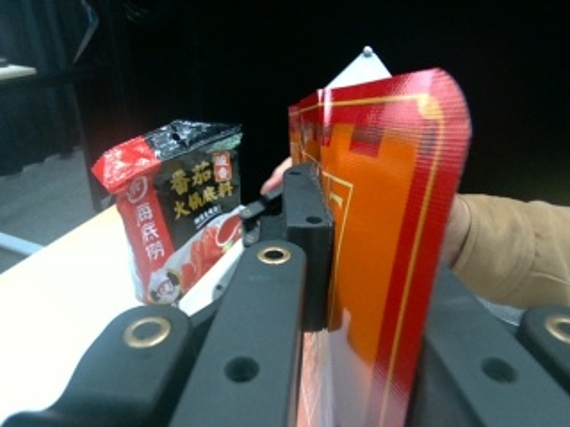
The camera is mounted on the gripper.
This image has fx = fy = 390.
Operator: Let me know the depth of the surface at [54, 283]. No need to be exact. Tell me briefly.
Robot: About 49 cm from the camera.
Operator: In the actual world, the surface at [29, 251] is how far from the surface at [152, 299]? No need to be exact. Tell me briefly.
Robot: Straight line: 153 cm.
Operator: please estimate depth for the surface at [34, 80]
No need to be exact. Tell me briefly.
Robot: Close to 118 cm.
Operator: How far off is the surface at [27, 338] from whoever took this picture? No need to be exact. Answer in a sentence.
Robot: The surface at [27, 338] sits about 41 cm away.
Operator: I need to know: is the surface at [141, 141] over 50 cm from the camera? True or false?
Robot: False.
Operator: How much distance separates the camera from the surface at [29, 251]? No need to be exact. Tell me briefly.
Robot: 160 cm or so.
